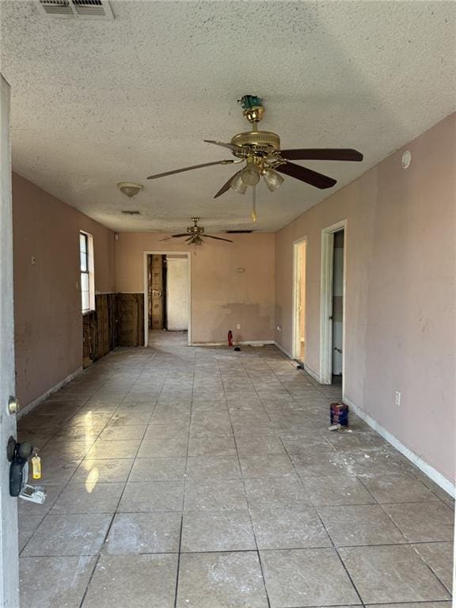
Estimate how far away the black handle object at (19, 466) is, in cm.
102.6
